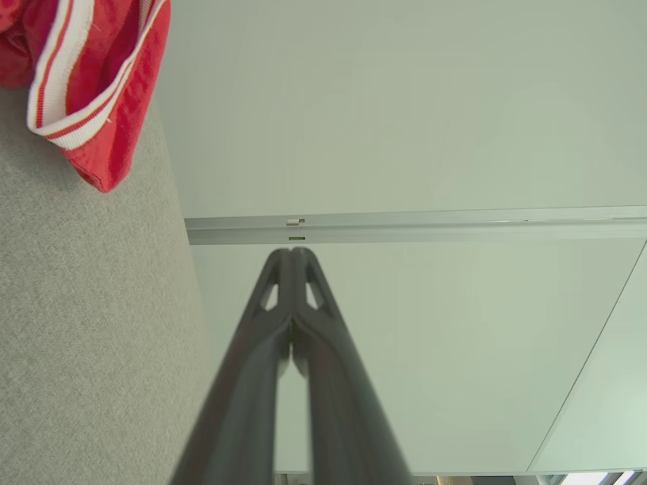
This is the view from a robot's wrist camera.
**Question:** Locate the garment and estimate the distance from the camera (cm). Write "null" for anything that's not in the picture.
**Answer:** (88, 62), 16.1 centimetres

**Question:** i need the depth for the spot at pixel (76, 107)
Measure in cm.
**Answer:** 16.5 centimetres.

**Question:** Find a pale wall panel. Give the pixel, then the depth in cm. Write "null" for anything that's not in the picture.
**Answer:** (445, 85), 68.4 centimetres

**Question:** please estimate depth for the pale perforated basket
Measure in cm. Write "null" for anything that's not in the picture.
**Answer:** null

